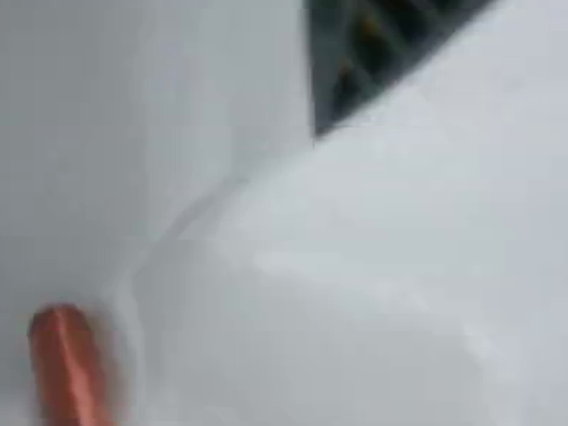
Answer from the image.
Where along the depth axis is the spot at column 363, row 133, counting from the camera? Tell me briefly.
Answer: 0.209 meters from the camera.
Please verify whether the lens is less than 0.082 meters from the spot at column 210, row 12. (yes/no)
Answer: no
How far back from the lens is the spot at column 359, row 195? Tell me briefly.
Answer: Estimated at 0.216 meters.
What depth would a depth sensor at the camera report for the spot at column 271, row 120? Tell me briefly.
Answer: 0.208 meters.
